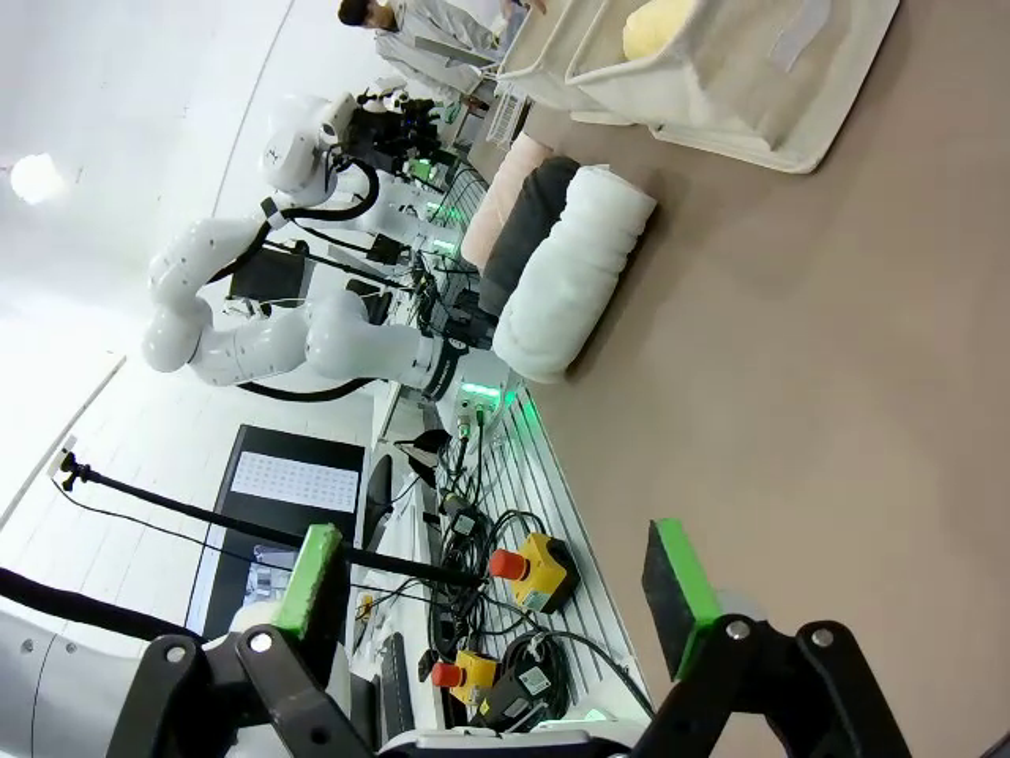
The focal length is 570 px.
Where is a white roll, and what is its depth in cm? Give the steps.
Pixel: (556, 307)
Edge pixels: (519, 373), (623, 180)
Span in pixels = sqrt((623 - 519)^2 + (373 - 180)^2) = 219 px
True span: about 20.8 cm
Distance from the camera = focal length * true span / span in pixels = 570 * 20.8 / 219 = 54.1 cm
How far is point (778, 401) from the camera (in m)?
0.313
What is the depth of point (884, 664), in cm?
19.5
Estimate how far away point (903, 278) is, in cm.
24.4
